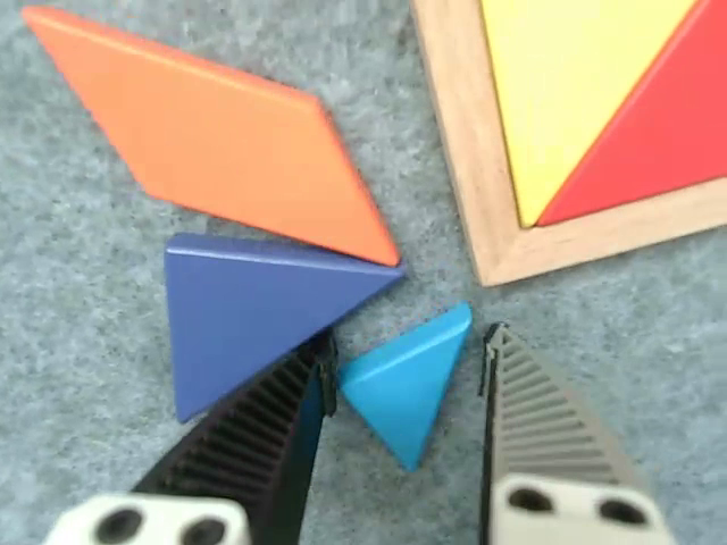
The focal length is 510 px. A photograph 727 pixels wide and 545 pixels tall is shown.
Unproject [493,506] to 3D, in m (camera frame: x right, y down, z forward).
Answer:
(0.018, 0.033, 0.072)

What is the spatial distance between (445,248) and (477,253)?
1.1 cm

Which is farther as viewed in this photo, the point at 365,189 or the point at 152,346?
the point at 152,346

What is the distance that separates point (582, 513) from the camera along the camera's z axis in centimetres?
6.9

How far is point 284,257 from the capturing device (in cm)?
10.0

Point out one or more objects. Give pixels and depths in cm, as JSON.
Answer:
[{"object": "square wooden tray", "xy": [459, 182], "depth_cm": 9.4}, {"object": "small light-blue wooden triangle", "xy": [400, 392], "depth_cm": 11.6}]

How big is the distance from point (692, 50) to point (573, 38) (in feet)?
0.066

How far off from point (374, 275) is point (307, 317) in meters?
0.017

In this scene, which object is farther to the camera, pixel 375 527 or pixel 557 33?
pixel 375 527

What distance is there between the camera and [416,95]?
95 mm

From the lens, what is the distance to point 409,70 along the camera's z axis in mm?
93

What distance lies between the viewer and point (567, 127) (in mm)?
88

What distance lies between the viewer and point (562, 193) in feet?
0.308

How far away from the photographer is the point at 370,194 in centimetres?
10.4

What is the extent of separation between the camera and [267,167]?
0.300ft

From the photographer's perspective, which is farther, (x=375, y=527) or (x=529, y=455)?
(x=375, y=527)

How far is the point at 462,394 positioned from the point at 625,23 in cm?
8.6

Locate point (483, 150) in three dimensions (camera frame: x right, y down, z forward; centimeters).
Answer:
(2.1, -2.2, 9.1)
